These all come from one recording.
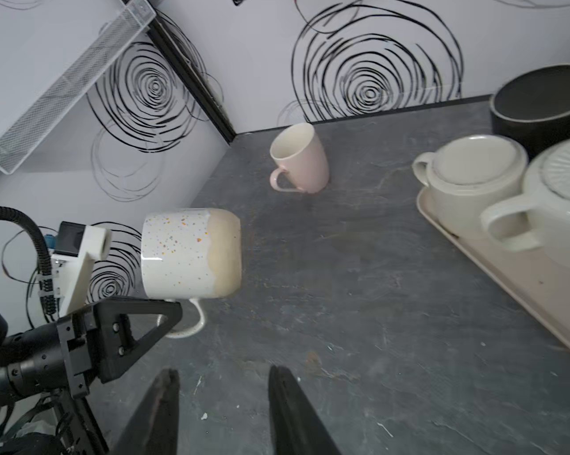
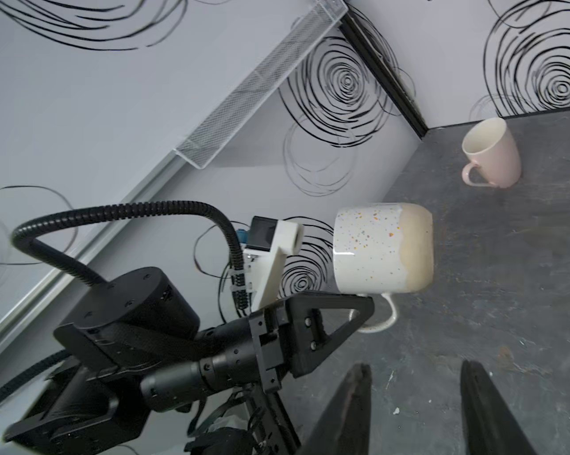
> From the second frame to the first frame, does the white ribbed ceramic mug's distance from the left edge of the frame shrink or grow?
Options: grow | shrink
shrink
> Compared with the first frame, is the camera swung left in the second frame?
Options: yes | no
yes
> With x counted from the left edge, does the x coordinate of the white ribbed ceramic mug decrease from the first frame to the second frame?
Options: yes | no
no
